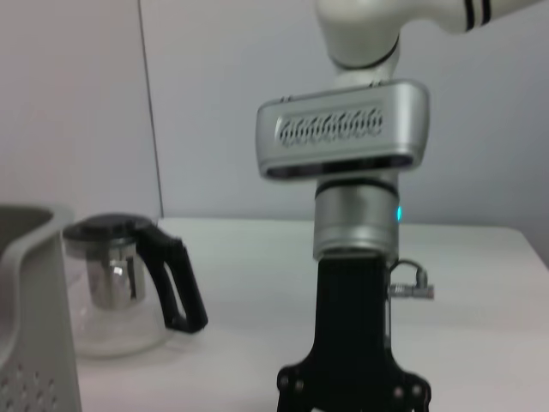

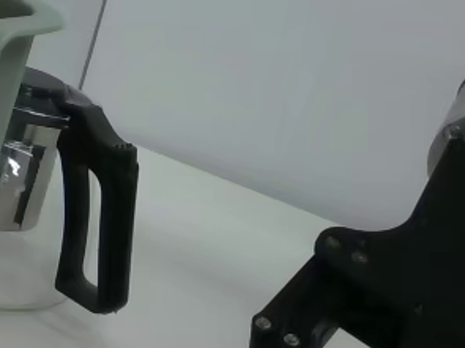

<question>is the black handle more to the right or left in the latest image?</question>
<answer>left</answer>
